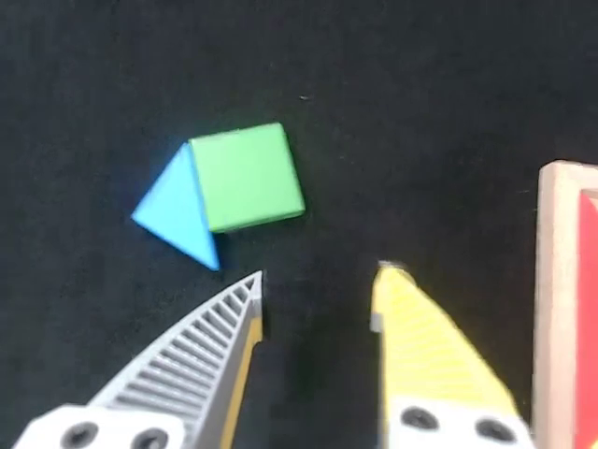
sensor-to-point (491, 267) distance ... 16.3 cm
sensor-to-point (518, 133) distance ... 17.4 cm
sensor-to-point (211, 155) distance ... 15.5 cm
sensor-to-point (78, 332) distance ... 15.0 cm
sensor-to-point (124, 324) distance ... 15.1 cm
sensor-to-point (193, 182) distance ... 15.3 cm
point (572, 89) depth value ... 17.9 cm
point (193, 182) ↔ point (518, 133) distance ... 13.1 cm
